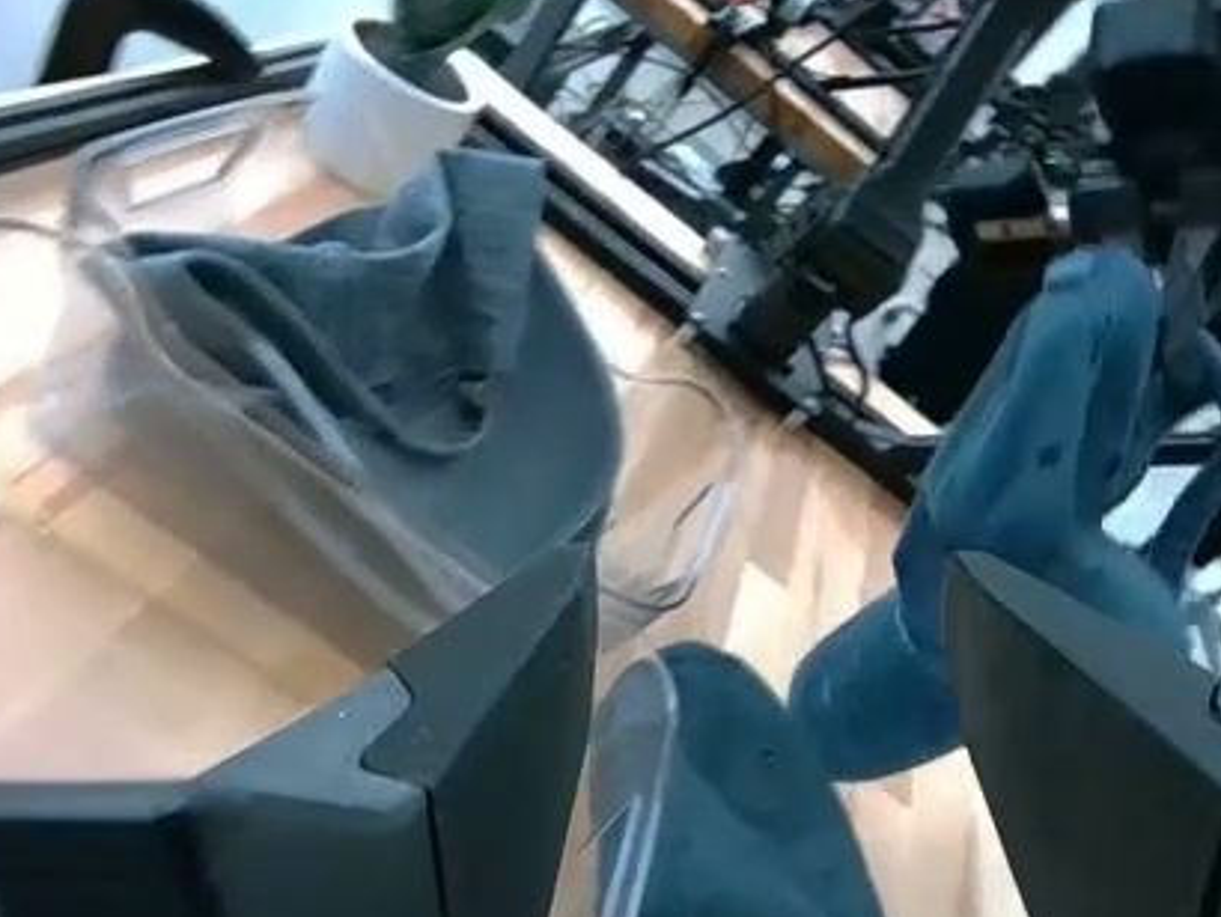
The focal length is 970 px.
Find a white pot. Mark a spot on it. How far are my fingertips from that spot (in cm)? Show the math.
Where the fingertips would meet: at (793, 600), depth ≈ 11.0 cm
White pot: at (382, 123), depth ≈ 58.7 cm
Forward = object depth - fingertip depth = 58.7 - 11.0 = 47.7 cm
Right of the fingertips ≈ -20.7 cm
Down from the fingertips ≈ -20.7 cm
Distance = √(forward² + right² + down²) = √(47.7² + (-20.7)² + (-20.7)²) = 56.0 cm
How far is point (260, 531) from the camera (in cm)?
35.3
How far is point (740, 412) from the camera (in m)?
0.747
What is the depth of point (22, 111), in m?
0.447
